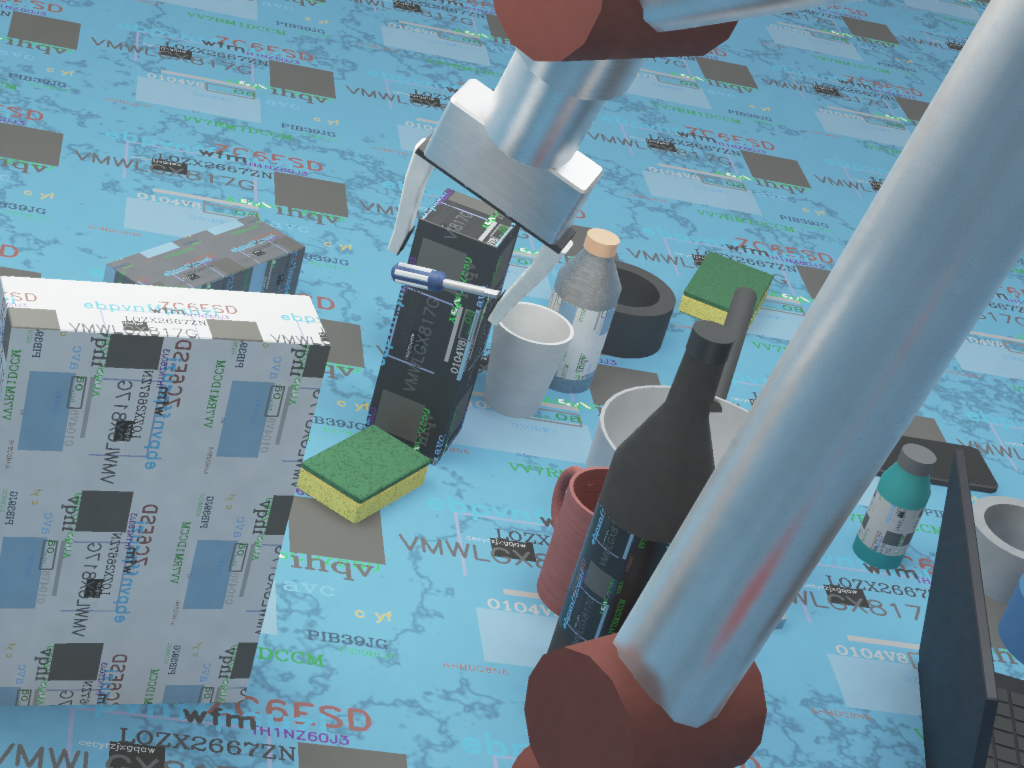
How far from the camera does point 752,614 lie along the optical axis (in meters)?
1.207

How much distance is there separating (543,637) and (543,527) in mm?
147

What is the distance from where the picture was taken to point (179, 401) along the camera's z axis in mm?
1245

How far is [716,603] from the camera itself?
1204 millimetres

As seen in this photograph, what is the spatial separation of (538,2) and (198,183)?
917mm

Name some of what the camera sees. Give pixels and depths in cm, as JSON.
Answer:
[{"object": "screwdriver", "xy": [434, 280], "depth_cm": 142.6}, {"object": "box", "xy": [442, 325], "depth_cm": 165.3}]

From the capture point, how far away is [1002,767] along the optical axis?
5.039 feet

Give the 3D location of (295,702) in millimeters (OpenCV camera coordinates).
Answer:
(-150, 221, 1414)

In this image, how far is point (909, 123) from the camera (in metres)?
2.719

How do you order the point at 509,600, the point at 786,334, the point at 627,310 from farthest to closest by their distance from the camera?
the point at 786,334, the point at 627,310, the point at 509,600

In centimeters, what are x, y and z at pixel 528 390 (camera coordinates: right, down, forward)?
(1.4, 0.6, 179.5)

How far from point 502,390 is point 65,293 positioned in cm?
63.1

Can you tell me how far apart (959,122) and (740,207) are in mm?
1329

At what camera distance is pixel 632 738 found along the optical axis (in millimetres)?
1244

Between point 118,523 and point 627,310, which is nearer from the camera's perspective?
point 118,523

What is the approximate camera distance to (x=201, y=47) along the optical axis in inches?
91.85

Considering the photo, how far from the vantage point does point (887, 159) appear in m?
2.585

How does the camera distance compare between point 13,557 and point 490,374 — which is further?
point 490,374
